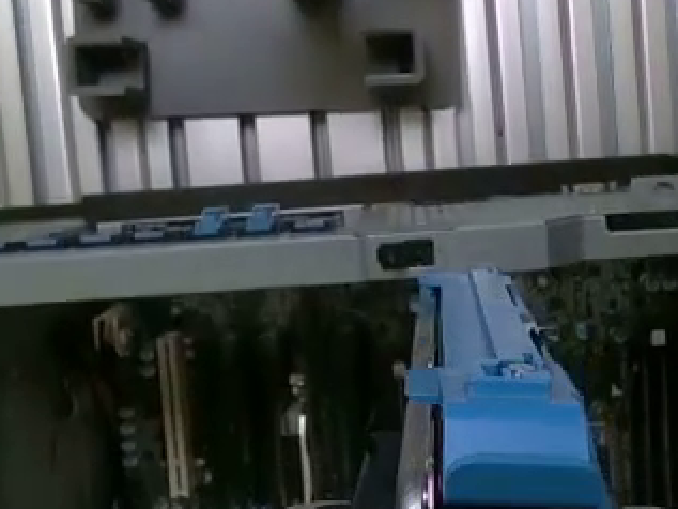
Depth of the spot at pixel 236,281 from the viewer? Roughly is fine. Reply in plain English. I'd say 0.30 m.
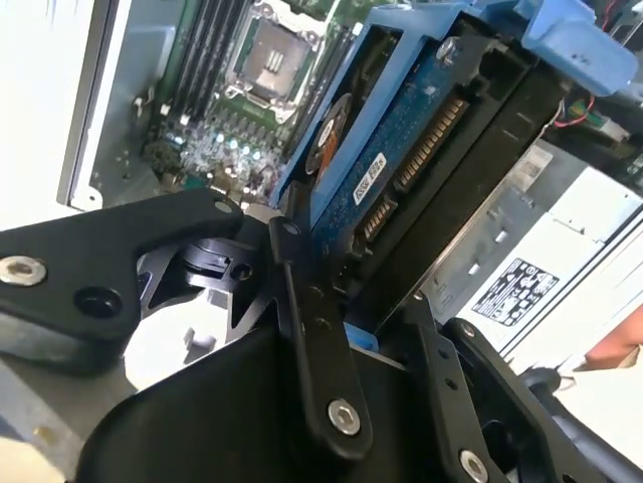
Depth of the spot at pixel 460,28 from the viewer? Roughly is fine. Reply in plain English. I'd say 0.10 m.
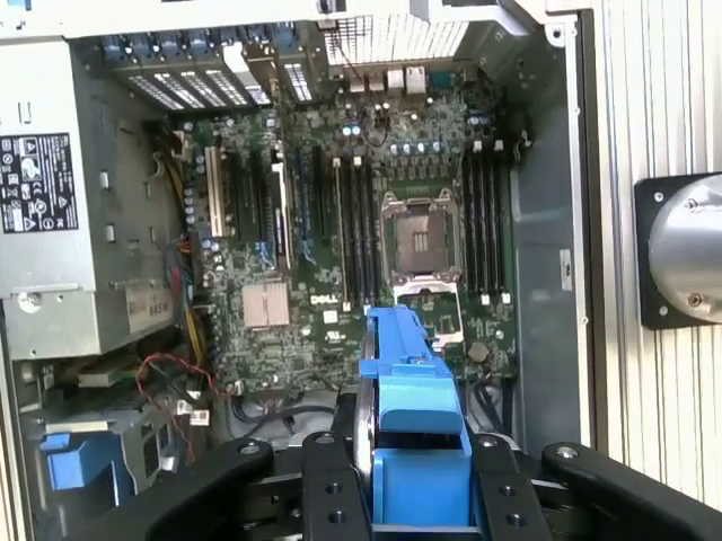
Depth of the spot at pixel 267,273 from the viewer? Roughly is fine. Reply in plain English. I'd say 0.45 m.
